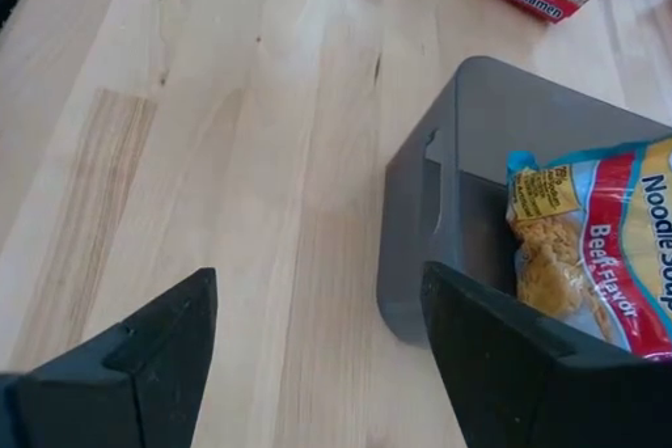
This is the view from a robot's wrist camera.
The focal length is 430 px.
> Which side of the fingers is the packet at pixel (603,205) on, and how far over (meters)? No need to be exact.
0.16 m right
